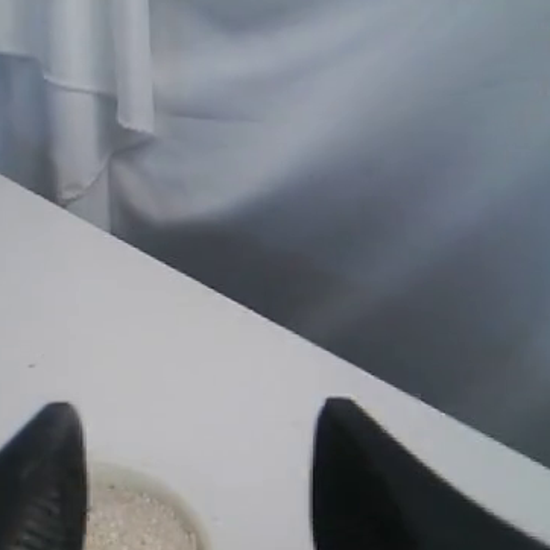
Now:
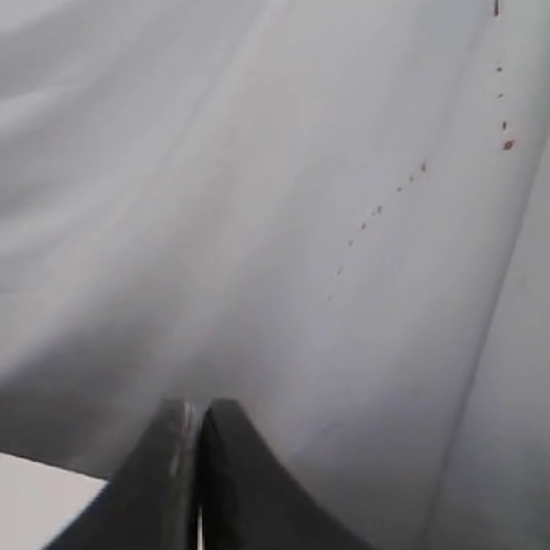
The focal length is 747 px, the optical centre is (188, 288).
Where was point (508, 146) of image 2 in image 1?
out of view
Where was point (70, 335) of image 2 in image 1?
[317, 179]
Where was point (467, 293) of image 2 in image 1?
out of view
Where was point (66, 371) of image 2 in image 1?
[302, 223]
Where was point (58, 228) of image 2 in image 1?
[330, 40]
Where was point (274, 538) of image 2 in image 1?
on the gripper
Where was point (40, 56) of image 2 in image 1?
out of view
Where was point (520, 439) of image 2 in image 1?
out of view
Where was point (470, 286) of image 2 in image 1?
out of view
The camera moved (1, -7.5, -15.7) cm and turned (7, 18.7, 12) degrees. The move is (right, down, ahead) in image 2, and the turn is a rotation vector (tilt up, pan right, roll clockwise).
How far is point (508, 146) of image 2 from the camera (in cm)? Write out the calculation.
Same point in image 1: out of view, so can't triangulate
Depth ≈ 76.2 cm
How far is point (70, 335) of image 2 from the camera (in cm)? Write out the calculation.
Same point in image 1: (317, 179)
Lens distortion: small
With the camera's turn undone = (317, 179) rotated by (-7, -18.7, -12) degrees = (57, 273)
Disparity in y = 273 - 335 = -62 px
Pixels from centre = 273 - 288 = -15 px
Depth = (focal length × move down - pixels from centre × move ahead) / disparity = (747 × (-7.5) - (-15) × (-15.7)) / (-62) = (-5602.5 - 235.5) / (-62) = -5838 / (-62) = 94.2 cm
